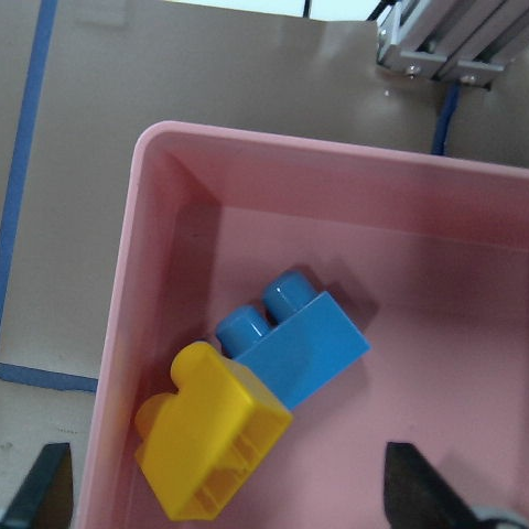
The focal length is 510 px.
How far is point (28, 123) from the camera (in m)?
0.316
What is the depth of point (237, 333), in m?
0.271
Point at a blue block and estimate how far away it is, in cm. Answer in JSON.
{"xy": [295, 355], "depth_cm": 26.2}
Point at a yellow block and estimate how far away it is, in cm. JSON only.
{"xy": [207, 434], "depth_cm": 22.0}
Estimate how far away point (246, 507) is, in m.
0.291
